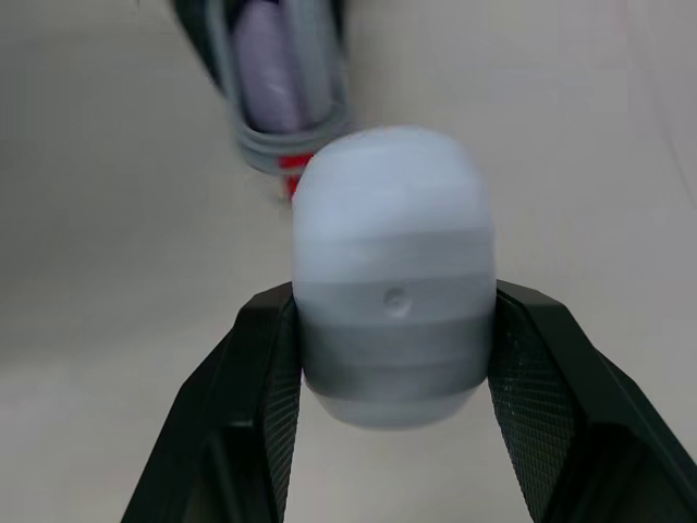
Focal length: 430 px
The range from the camera to pixel (352, 409) is 8.5cm.
The distance from the camera to the lid seen at (391, 274) comes out to 7.7cm.
distance from pixel (532, 438) to the lid seen at (391, 274) is roughly 3.6cm
As far as I can tell, pixel (538, 415) is 6.7cm from the camera.
